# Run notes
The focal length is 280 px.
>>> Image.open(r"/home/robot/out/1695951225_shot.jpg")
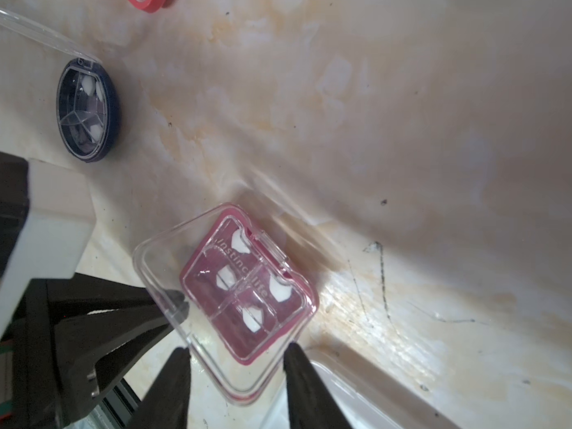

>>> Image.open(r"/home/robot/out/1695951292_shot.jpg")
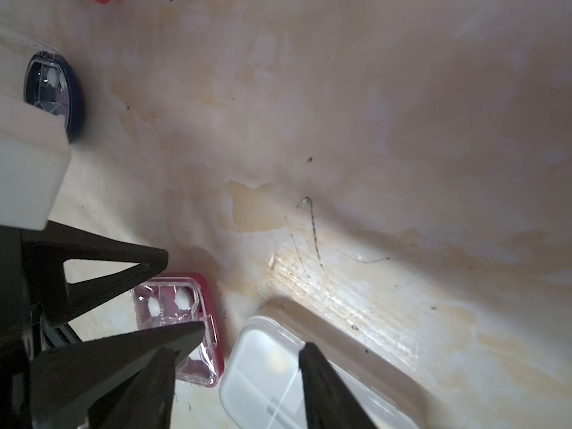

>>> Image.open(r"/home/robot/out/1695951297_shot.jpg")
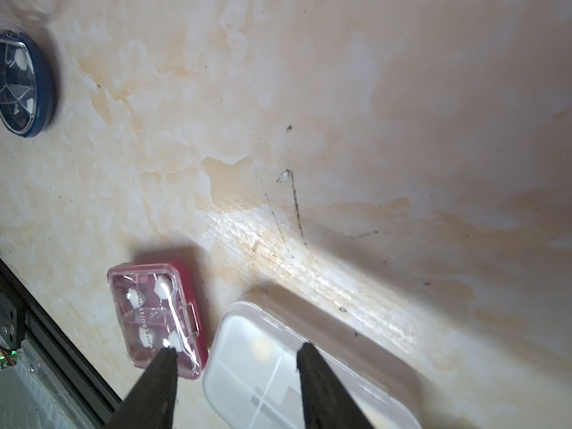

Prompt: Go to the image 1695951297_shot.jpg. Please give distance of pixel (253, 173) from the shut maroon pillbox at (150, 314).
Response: 10.5 centimeters

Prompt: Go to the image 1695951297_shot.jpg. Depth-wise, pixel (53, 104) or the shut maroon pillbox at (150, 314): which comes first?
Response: the shut maroon pillbox at (150, 314)

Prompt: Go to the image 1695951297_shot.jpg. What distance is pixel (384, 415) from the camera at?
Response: 12.4 centimeters

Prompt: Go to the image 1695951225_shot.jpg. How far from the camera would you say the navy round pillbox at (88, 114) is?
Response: 19.4 centimeters

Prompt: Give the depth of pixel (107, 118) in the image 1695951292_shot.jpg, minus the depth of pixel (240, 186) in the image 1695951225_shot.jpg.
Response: 2.7 centimeters

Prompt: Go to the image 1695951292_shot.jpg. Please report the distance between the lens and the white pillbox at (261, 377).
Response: 15.4 centimeters

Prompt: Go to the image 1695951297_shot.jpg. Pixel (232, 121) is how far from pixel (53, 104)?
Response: 16.6 centimeters

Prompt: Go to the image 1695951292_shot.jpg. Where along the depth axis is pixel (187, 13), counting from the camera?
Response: 15.6 centimeters

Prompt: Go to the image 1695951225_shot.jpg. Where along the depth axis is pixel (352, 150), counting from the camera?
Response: 14.1 centimeters

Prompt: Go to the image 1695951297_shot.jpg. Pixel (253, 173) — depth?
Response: 14.2 centimeters

